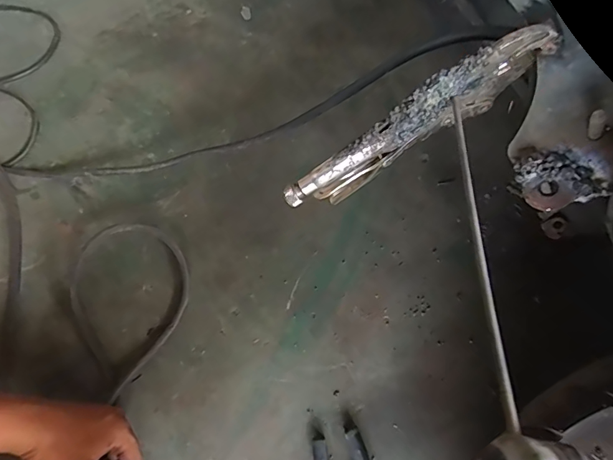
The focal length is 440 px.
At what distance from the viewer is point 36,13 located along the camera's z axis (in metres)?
0.73

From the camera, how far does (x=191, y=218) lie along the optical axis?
585mm

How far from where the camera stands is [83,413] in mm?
410

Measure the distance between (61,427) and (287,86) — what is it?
0.52 m

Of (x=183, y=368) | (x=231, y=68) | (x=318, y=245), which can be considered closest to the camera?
(x=183, y=368)

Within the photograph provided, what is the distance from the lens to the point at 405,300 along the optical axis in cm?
53.5

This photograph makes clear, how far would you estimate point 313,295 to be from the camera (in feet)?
1.77

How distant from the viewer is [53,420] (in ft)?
1.27

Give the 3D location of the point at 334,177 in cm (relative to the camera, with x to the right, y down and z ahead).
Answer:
(2.2, -4.2, 34.5)

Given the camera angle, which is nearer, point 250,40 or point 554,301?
point 554,301

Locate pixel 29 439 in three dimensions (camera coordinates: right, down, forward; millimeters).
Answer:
(-235, 177, 369)

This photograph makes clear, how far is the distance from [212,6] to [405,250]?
523 mm

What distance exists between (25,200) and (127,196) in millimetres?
145

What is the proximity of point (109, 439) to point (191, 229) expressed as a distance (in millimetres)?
262

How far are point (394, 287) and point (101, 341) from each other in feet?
1.19

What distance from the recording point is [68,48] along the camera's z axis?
2.318ft

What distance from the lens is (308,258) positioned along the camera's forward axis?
560 mm

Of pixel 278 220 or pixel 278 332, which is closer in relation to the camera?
pixel 278 332

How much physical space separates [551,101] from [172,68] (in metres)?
0.56

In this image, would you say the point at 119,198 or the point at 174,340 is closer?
the point at 174,340

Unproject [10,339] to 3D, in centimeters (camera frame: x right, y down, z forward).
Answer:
(-36.3, 13.4, 53.3)

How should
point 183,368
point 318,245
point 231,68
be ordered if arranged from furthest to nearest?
point 231,68 > point 318,245 > point 183,368

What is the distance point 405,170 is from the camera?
1.972 ft
